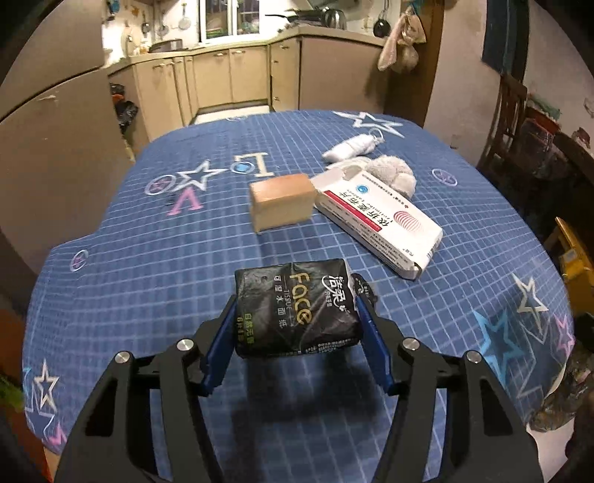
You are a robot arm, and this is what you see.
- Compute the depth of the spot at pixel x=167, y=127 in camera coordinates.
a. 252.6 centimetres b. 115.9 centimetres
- b. 115.9 centimetres
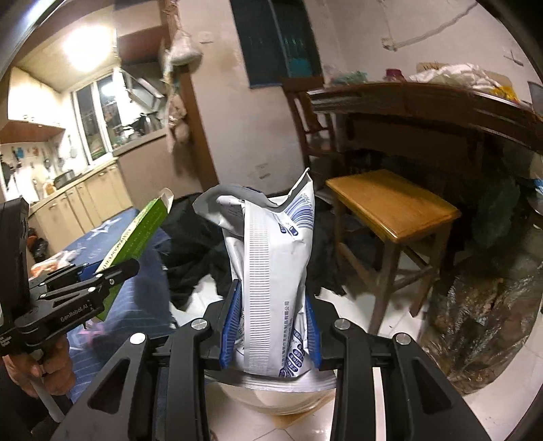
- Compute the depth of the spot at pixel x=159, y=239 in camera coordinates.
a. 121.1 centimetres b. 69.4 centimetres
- b. 69.4 centimetres
